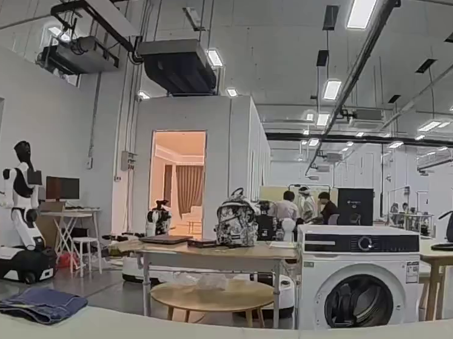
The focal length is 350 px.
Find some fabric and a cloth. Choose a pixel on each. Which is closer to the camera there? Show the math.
Fabric: at (190, 177), depth ≈ 692.3 cm
Cloth: at (45, 306), depth ≈ 92.7 cm
Depths: 92.7 < 692.3
Answer: cloth
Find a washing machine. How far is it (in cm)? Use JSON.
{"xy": [356, 273], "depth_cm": 160.3}
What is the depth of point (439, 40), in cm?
769.3
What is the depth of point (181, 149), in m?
6.953
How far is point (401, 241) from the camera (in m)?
1.611
